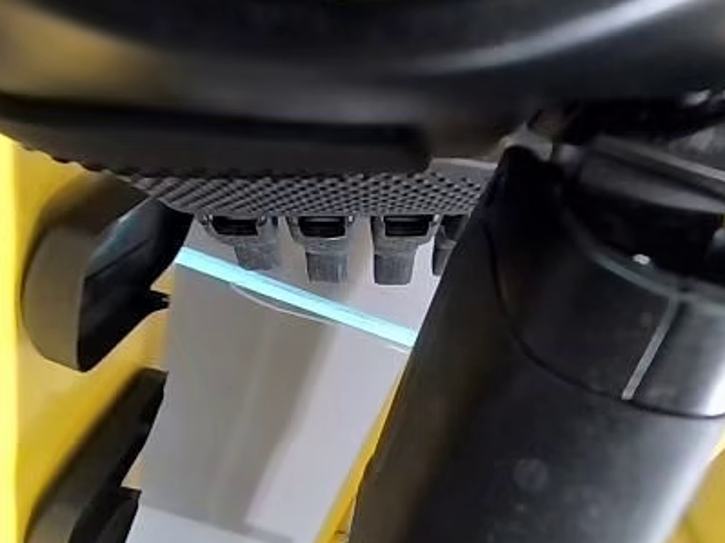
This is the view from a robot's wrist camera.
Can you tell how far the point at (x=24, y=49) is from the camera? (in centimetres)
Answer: Roughly 5.5 cm.
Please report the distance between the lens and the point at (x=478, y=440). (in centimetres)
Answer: Roughly 6.8 cm from the viewpoint.
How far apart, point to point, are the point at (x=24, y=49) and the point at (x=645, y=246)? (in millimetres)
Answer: Somewhere around 66 mm.
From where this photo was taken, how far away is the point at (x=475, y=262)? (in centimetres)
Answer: About 6.8 cm.
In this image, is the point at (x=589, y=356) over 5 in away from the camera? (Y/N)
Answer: N
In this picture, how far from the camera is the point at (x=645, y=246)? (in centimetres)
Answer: 6.0 cm.
